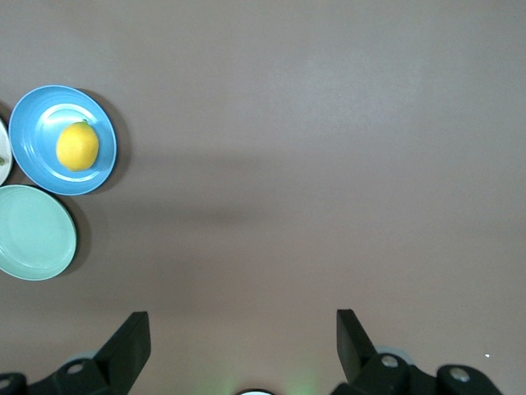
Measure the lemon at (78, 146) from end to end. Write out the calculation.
Real span ≈ 7.9 cm
Endpoints: (61, 163), (94, 131)
Apparent span = √((94 - 61)² + (163 - 131)²) = 46 px
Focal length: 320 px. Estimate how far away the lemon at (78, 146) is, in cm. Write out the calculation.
Depth = focal length × real span / apparent span = 320 × 7.9 / 46 = 55.0 cm
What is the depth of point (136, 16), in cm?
54.7
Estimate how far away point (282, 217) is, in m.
0.62
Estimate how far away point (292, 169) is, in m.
0.60
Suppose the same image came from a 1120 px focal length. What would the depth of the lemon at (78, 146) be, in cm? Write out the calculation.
Depth = focal length × real span / apparent span = 1120 × 7.9 / 46 = 192.3 cm
